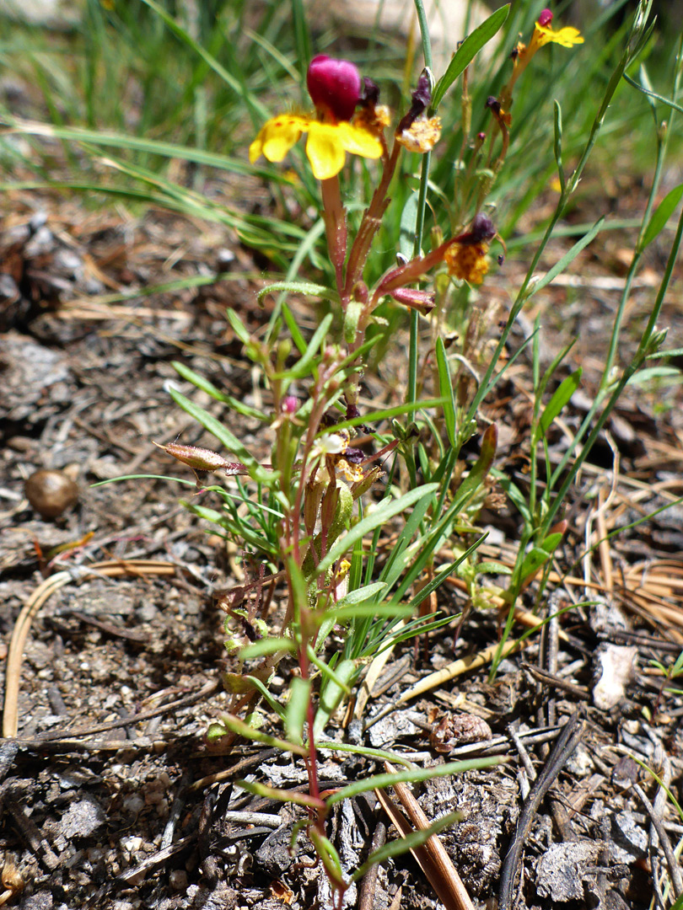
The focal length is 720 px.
The real-world length of the narrow green leaf at column 410, row 776 comes to approximately 1.8 centimeters.
Based on the photo, the length of the yellow flower at column 316, row 143 is estimated at 1.4 centimeters.
The Euclidean distance from the narrow green leaf at column 410, row 776 to the yellow petal at column 277, row 136 measures 6.9 centimeters.
